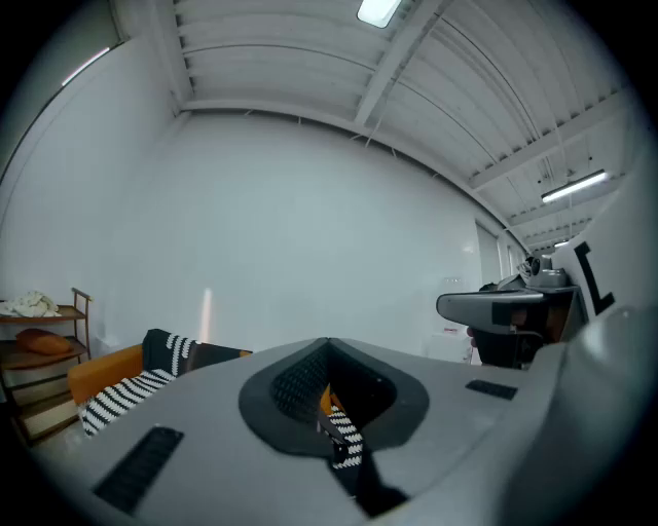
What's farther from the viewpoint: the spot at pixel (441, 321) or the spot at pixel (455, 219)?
The spot at pixel (455, 219) is farther.
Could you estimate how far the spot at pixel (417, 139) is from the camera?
135 cm, roughly.
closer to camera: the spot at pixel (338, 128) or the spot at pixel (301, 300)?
The spot at pixel (301, 300), it seems.
